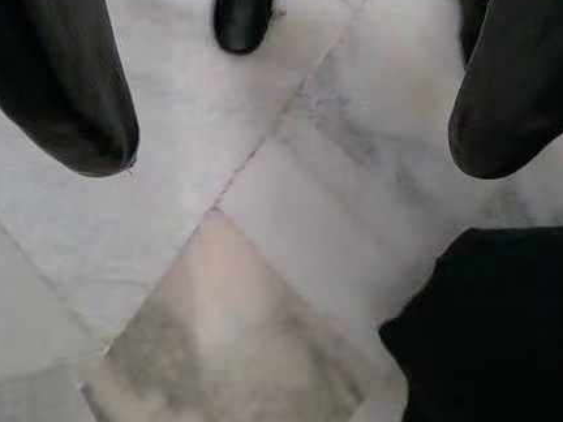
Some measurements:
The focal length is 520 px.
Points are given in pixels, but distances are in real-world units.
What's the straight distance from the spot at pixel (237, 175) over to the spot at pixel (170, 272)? around 5.7 inches
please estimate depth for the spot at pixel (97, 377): around 25.5 inches
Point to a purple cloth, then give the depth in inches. not visible
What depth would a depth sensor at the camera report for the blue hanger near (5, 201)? blue hanger not found
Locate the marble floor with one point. (222, 310)
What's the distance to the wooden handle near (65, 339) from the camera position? no wooden handle in view
